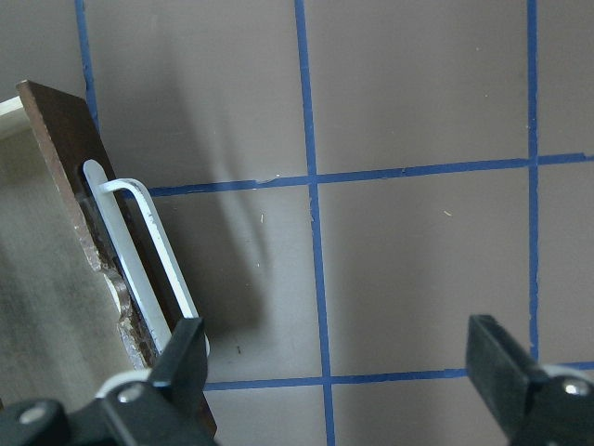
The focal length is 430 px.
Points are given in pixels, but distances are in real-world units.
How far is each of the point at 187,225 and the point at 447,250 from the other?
292 mm

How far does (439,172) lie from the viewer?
1.541 feet

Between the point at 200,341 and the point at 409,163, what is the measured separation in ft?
1.243

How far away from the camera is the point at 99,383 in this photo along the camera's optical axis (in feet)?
1.357

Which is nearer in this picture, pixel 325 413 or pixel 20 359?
pixel 20 359

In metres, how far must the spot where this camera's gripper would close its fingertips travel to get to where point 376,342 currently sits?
0.362

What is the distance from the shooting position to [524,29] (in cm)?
44.5

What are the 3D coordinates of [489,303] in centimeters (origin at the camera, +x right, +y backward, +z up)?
(20.7, -48.7, -9.2)

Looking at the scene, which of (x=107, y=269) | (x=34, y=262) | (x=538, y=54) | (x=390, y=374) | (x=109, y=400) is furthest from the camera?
(x=390, y=374)

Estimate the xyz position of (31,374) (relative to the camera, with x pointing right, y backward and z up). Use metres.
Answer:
(-0.264, -0.418, -0.149)

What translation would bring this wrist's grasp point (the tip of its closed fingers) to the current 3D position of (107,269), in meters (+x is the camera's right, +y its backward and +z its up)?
(-0.155, -0.156, 0.003)

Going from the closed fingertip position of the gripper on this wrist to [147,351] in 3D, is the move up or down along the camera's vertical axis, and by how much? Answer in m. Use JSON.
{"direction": "down", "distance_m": 0.059}

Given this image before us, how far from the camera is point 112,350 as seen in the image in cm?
40.7

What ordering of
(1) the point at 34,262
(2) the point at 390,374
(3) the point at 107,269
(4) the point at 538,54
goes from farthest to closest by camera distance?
(2) the point at 390,374, (4) the point at 538,54, (1) the point at 34,262, (3) the point at 107,269

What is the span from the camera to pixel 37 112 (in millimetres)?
299

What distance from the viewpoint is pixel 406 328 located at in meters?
0.496

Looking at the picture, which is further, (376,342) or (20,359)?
(376,342)

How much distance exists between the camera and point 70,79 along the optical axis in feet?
1.560

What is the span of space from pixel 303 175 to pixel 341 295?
143mm

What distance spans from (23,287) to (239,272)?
210mm

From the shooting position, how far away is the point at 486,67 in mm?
452

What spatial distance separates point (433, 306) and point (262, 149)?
0.260 m

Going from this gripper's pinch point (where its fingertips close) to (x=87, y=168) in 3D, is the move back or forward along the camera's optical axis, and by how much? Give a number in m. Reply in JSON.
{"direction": "forward", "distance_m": 0.167}

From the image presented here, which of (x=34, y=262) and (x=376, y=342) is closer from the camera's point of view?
(x=34, y=262)

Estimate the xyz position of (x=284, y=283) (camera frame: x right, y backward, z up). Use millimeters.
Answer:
(-23, -496, -71)

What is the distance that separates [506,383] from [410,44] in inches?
16.16

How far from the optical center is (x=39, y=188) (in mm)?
395
